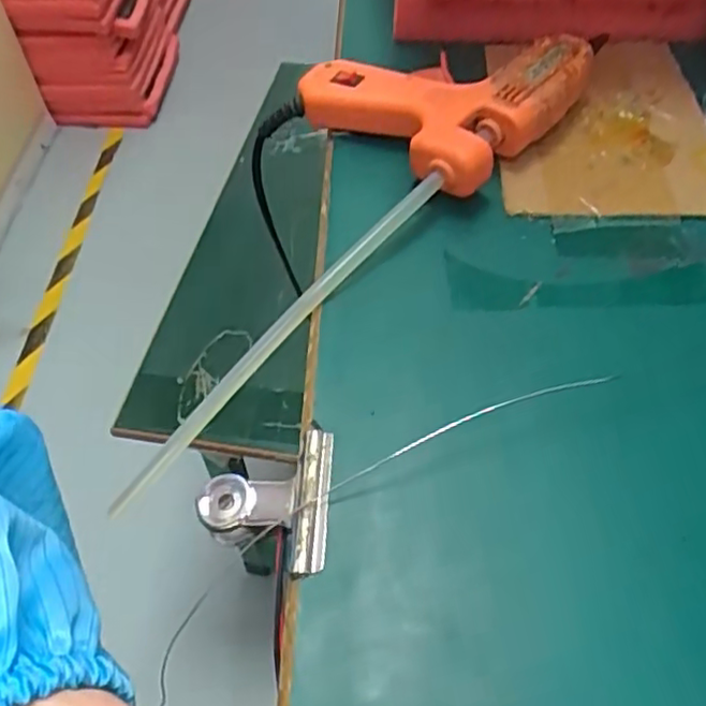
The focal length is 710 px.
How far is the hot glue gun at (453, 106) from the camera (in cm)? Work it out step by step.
Endpoints: (257, 133), (578, 97)
Real size ~ 15.9 cm
Size in pixels = sqrt((578 - 257)**2 + (133 - 97)**2) = 323 px
Depth = focal length * real size / size in pixels = 710 * 15.9 / 323 = 35.0 cm
